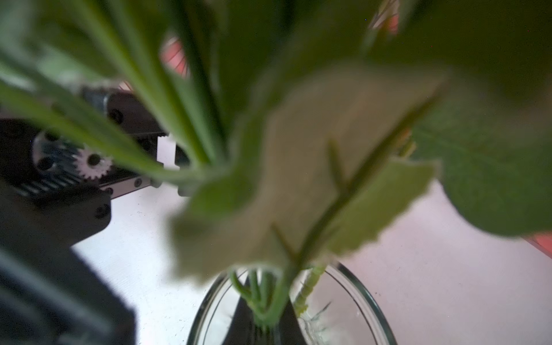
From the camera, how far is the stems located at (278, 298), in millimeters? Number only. 74
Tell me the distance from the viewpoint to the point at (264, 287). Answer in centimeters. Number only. 8.0
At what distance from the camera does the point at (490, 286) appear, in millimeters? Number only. 302
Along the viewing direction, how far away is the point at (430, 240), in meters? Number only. 0.343
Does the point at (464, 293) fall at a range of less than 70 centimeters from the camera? yes
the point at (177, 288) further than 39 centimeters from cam no
